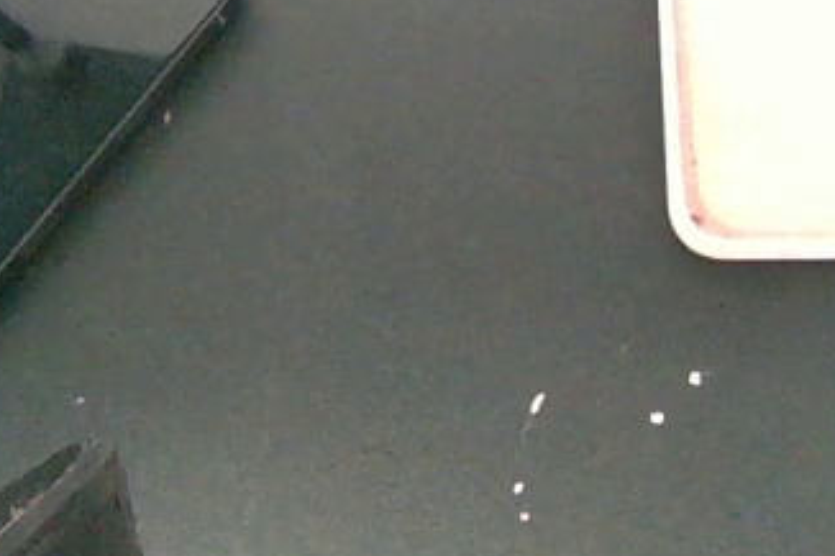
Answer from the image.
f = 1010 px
The phone at (55, 65) is at a depth of 30 cm.
I need to move sideways to line up with the phone at (55, 65), and the move is 13 cm to the left.
